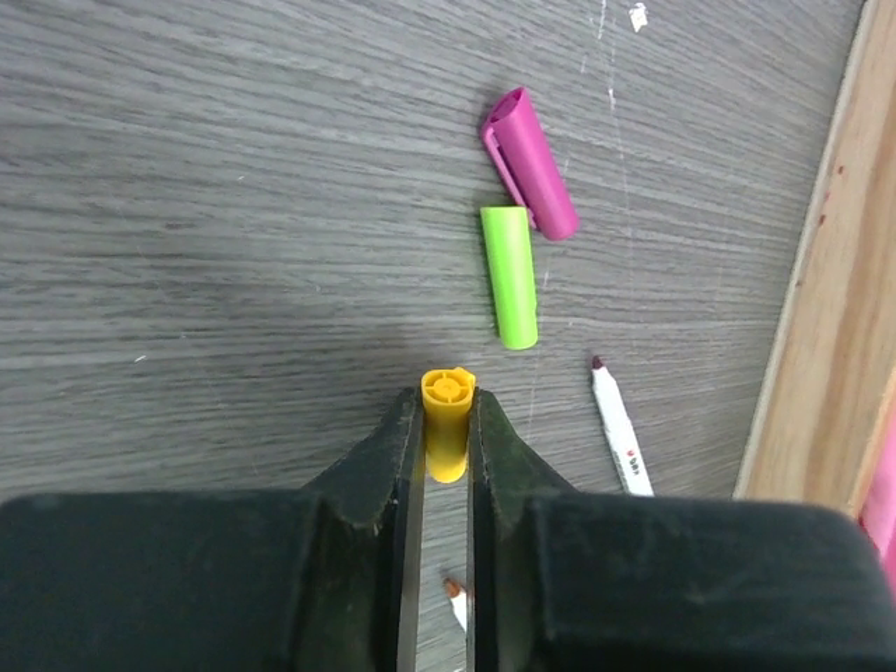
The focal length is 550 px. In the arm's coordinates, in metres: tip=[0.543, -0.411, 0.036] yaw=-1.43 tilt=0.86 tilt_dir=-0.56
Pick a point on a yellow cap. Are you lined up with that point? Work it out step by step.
Yellow cap: at (448, 441)
Going straight down, the gripper lands at: (427, 394)
Gap right in the picture ≈ -0.008 m (as if seen from straight overhead; perspective puts the point's pixel right of the landing spot)
Gap up in the picture ≈ -0.005 m
Picture right, in the arm's axes = (cos(yaw), sin(yaw)) = (cos(-1.43), sin(-1.43)) = (0.140, -0.990)
Picture up, in the arm's axes = (-sin(yaw), cos(yaw)) = (0.990, 0.140)
Move = gap right × picture right + gap up × picture up = -0.008 × (0.140, -0.990) + (-0.005) × (0.990, 0.140) = (-0.006, 0.007) m
Target = tip + move = (0.543, -0.411) + (-0.006, 0.007) = (0.537, -0.404) m
Length of the move = √((-0.006)² + 0.007²) = 0.009 m
Lined up (within 0.02 m)? 0.009 < 0.02, so yes
